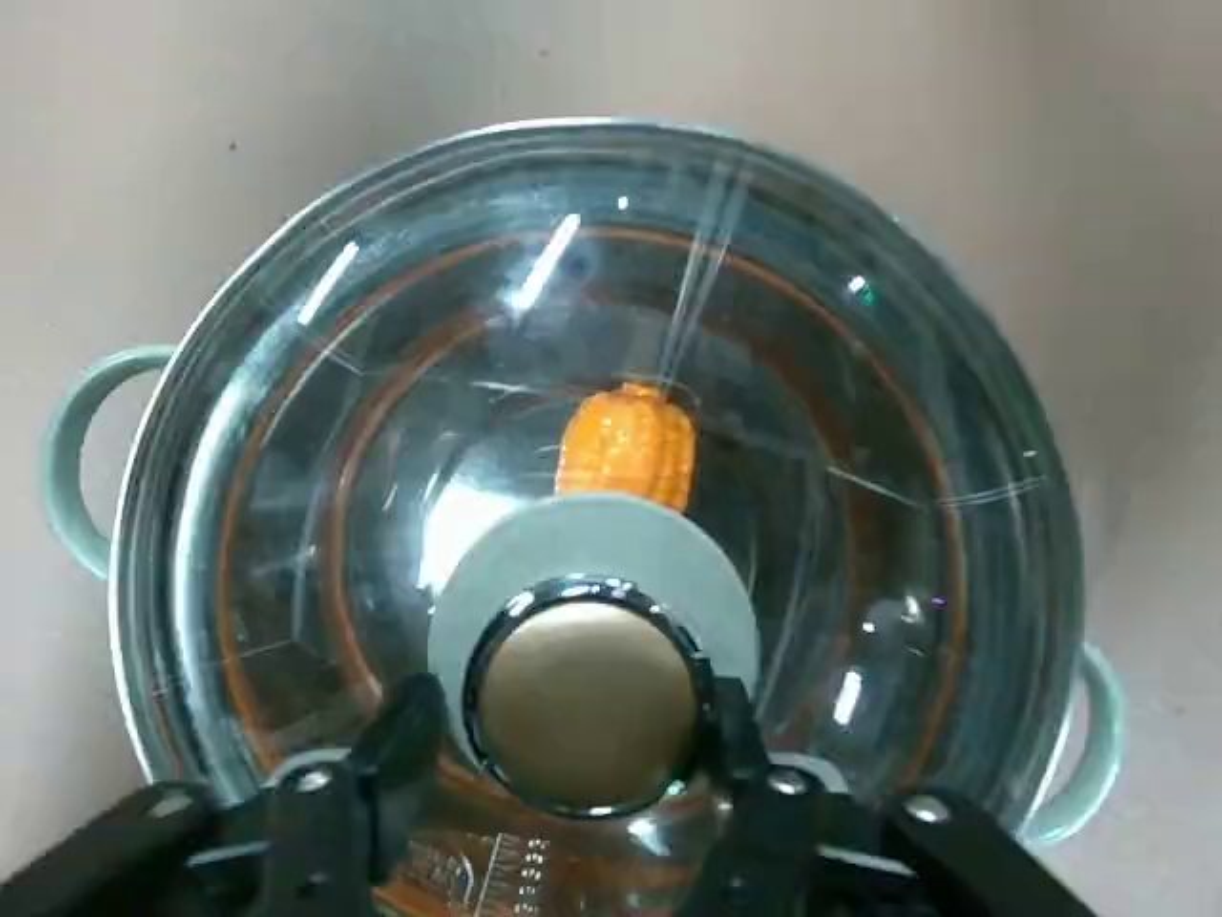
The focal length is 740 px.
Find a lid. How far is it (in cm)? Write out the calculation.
Pixel: (579, 405)
Endpoints: (121, 517), (1074, 517)
Span in pixels = 1074 - 121 = 953 px
Real span ≈ 23.9 cm
Depth = focal length · real span / span in pixels = 740 · 23.9 / 953 = 18.6 cm
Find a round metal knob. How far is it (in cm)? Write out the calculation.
Pixel: (587, 692)
Endpoints: (476, 707), (695, 707)
Span in pixels = 695 - 476 = 219 px
Real span ≈ 4.0 cm
Depth = focal length · real span / span in pixels = 740 · 4.0 / 219 = 13.5 cm
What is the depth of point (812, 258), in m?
0.184
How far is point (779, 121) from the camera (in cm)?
32.1
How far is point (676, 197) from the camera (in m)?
0.184
